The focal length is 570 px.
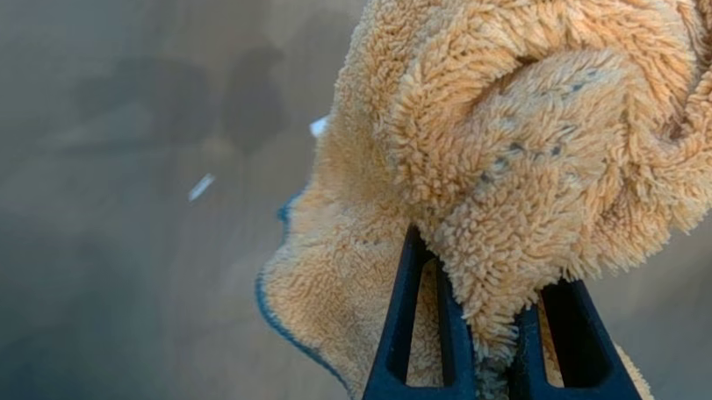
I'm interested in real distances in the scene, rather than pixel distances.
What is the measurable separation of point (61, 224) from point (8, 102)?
3.02 inches

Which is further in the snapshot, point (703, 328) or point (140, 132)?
point (703, 328)

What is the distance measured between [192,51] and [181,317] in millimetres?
188

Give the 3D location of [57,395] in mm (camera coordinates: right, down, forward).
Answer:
(-212, 141, 429)

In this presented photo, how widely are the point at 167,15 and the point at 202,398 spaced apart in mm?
285

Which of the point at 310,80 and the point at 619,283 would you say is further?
the point at 619,283

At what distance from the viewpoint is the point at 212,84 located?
0.34 metres

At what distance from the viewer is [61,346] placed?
411 millimetres

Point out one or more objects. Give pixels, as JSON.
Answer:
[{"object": "fluffy orange cloth", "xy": [562, 89]}]

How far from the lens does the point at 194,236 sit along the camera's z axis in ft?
1.27

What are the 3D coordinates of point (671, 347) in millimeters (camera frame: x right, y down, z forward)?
(310, 145, 515)

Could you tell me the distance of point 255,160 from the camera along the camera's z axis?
1.205 ft

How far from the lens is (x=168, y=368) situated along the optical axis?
17.10 inches

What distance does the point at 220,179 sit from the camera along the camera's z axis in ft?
1.21

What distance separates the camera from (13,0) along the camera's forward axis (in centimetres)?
31.1

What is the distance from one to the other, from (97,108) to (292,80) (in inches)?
4.25

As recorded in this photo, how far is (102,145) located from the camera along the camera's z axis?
0.35 m
